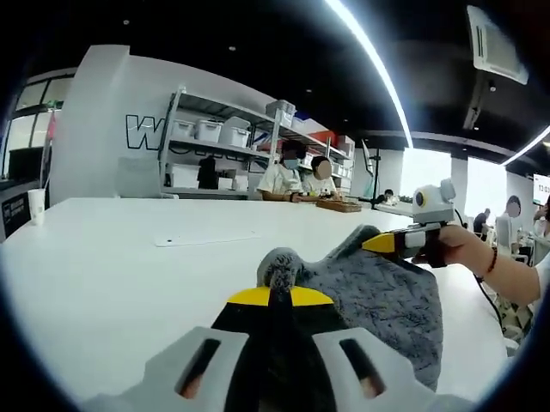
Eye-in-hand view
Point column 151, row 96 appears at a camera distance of 1.67 metres.
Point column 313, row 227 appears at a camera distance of 0.63 metres.
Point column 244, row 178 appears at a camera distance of 2.63 metres.
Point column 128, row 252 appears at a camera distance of 0.22 metres.
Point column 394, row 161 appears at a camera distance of 4.96 metres.
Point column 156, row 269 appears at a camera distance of 0.21 metres.
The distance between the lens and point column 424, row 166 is 4.21 metres.
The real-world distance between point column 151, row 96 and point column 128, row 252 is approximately 2.58 metres.
